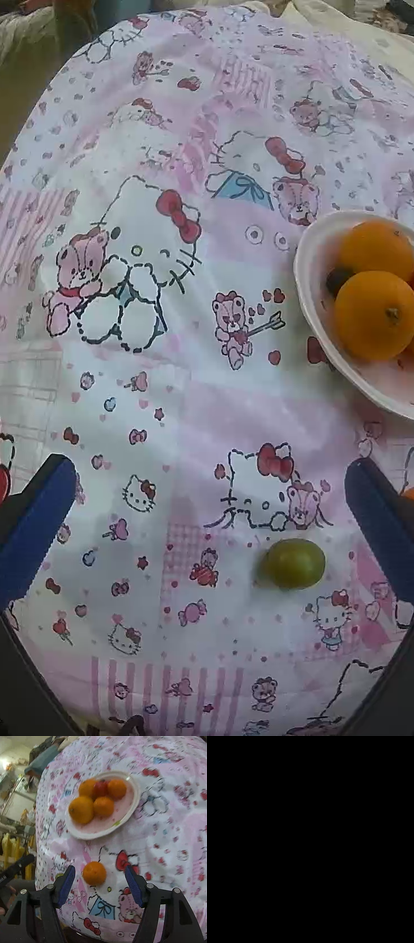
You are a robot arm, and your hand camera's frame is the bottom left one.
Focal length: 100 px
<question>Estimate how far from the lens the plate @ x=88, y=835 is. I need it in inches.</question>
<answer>Approximately 7.6 in.</answer>
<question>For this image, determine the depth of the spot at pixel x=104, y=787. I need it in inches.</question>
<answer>Approximately 7.5 in.</answer>
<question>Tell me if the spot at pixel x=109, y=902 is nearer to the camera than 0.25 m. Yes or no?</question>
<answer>Yes.</answer>
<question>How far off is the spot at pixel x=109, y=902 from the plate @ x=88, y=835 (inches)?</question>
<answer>Approximately 5.2 in.</answer>
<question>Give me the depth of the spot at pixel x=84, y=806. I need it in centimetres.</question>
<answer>Approximately 19.3 cm.</answer>
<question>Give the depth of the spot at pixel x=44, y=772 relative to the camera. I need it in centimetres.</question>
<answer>Approximately 36.8 cm.</answer>
